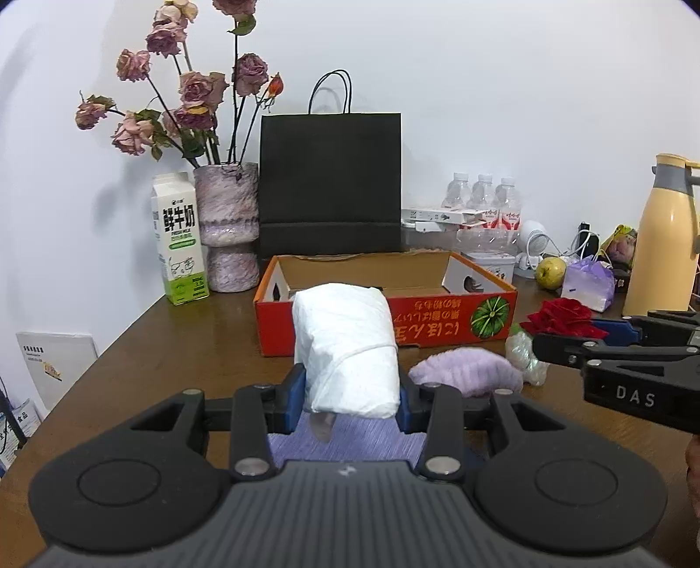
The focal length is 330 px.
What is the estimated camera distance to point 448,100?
2.018 feet

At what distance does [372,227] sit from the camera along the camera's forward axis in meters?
0.578

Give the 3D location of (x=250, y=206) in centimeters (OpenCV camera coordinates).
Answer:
(-17.7, -15.4, 55.8)

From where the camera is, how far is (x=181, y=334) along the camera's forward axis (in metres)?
0.429

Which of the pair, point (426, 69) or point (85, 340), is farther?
point (85, 340)

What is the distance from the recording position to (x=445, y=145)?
0.650 m

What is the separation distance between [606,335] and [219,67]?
0.786 metres

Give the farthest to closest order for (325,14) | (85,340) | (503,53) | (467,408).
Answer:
1. (85,340)
2. (503,53)
3. (325,14)
4. (467,408)

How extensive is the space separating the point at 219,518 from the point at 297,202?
558 mm

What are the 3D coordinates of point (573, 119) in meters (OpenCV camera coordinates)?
(0.606, -0.464, 0.632)

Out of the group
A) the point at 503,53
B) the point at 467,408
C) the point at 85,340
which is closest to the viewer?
the point at 467,408

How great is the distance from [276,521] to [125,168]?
81.6cm

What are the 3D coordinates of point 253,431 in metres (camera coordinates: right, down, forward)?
(-0.023, 0.035, 0.073)

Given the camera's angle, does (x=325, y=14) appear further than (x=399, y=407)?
Yes

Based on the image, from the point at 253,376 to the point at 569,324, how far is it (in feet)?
1.001

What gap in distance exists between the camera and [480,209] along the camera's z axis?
0.664 m

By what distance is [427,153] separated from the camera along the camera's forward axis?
2.143ft

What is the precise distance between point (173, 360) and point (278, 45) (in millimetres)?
647

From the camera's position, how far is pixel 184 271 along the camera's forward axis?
530 millimetres

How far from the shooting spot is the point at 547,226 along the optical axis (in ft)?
2.385

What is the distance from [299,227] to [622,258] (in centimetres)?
87.1

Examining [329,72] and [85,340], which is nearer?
[329,72]

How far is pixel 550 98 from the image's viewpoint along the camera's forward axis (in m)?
0.614
